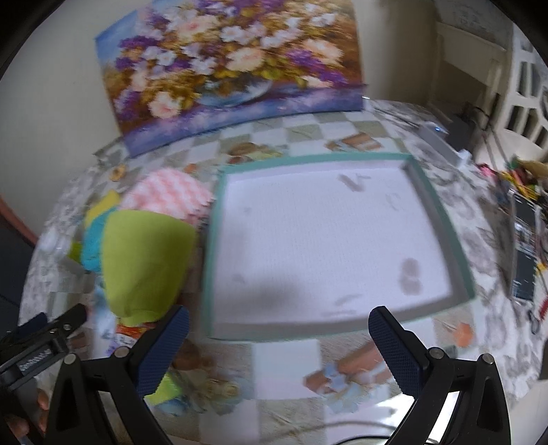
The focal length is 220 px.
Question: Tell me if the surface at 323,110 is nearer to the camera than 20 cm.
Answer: no

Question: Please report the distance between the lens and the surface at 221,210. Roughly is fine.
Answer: Close to 0.29 m.

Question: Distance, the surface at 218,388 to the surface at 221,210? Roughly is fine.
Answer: Just about 0.22 m.

